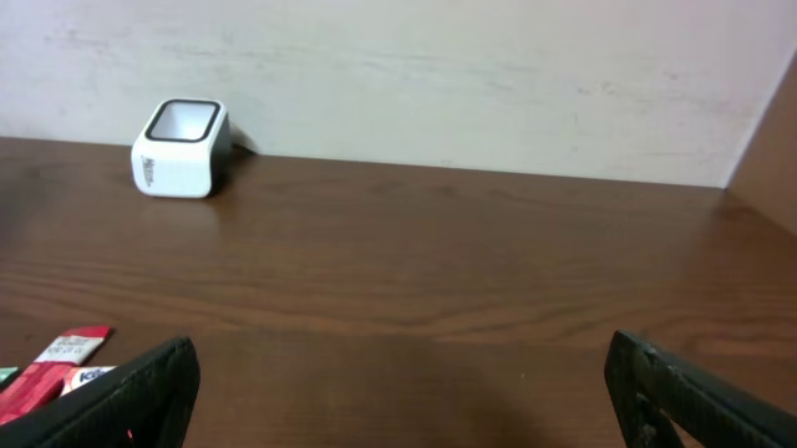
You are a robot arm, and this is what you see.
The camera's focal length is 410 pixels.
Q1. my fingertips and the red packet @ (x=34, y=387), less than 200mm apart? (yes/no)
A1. no

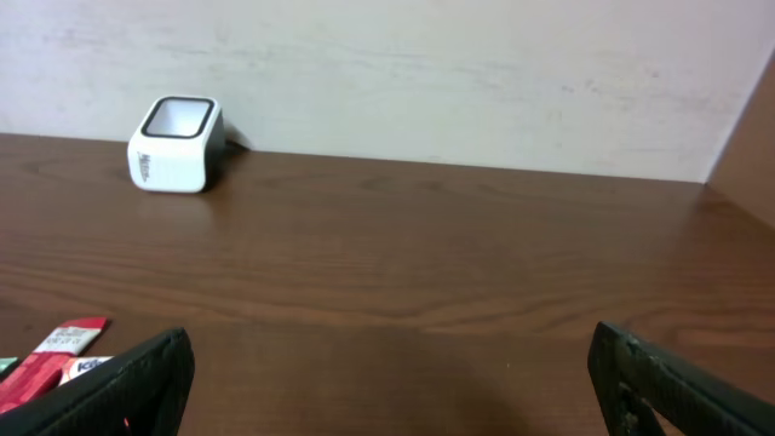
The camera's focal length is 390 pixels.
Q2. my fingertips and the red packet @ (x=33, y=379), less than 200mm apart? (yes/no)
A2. no

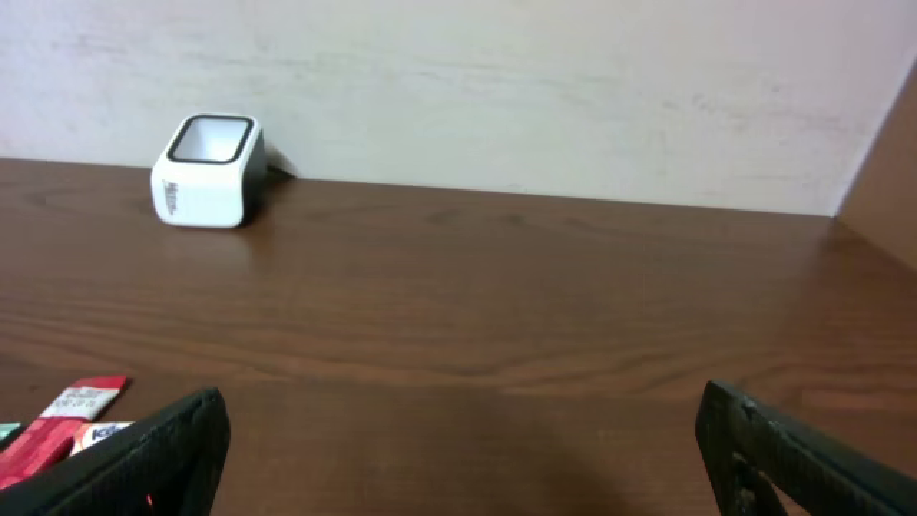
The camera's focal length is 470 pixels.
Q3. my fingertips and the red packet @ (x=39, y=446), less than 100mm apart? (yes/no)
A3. no

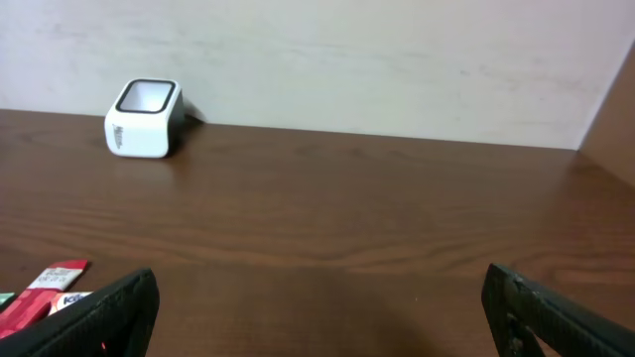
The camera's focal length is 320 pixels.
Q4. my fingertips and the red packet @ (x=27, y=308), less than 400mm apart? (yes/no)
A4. yes

